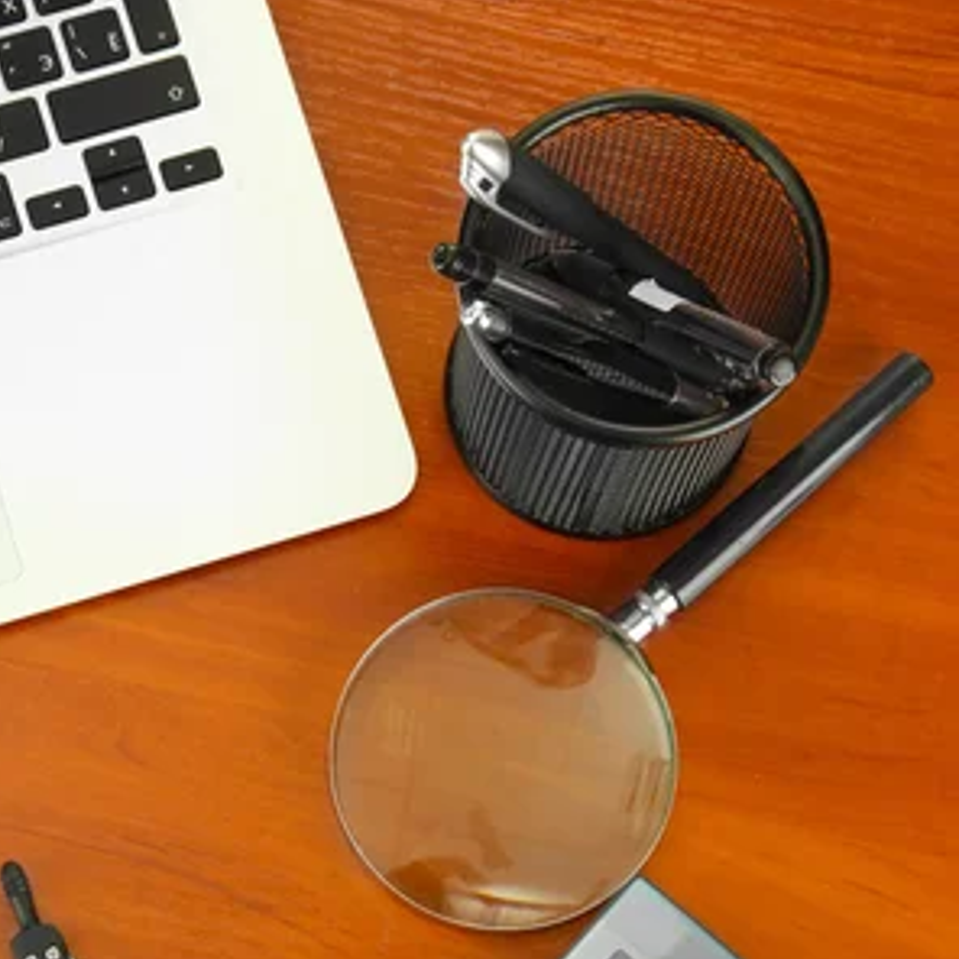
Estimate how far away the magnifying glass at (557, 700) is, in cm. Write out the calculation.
Edge pixels: (901, 356), (564, 924)
Physical size ≈ 21.4 cm
Size in pixels = sqrt((901 - 564)^2 + (924 - 356)^2) = 660 px
Focal length ≈ 1840 px
Distance from the camera = focal length * physical size / size in pixels = 1840 * 21.4 / 660 = 59.7 cm
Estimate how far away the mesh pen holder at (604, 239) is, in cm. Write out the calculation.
Edge pixels: (629, 92), (629, 540)
Physical size ≈ 13.3 cm
Size in pixels = 540 - 92 = 448 px
Distance from the camera = focal length * physical size / size in pixels = 1840 * 13.3 / 448 = 54.6 cm
